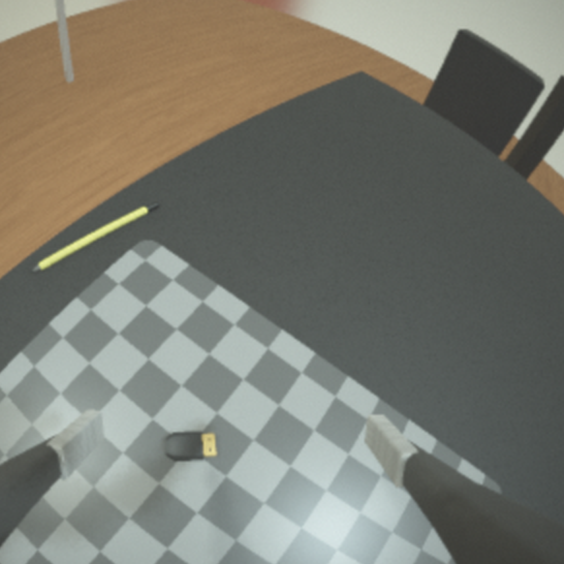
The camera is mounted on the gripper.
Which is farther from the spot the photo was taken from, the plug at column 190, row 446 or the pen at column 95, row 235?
The pen.
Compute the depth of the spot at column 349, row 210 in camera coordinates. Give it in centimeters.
41.7 cm.
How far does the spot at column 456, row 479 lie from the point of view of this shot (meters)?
0.082 m.
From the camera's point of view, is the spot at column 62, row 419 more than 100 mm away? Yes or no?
Yes.
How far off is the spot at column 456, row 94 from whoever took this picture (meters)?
1.504 m.
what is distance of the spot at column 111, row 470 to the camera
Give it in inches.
8.4 in.
